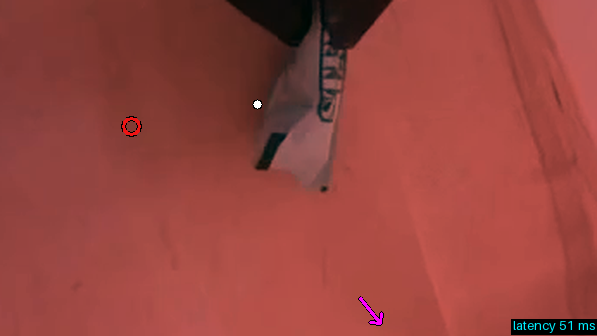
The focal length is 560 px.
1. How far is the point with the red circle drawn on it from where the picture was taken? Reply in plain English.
Maybe 10.6 cm.
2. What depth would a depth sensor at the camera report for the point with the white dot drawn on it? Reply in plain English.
About 11.0 cm.
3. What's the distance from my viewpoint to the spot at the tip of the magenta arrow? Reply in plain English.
It's 11.9 cm away.
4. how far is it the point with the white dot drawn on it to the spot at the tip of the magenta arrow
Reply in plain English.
Just about 5.2 cm.
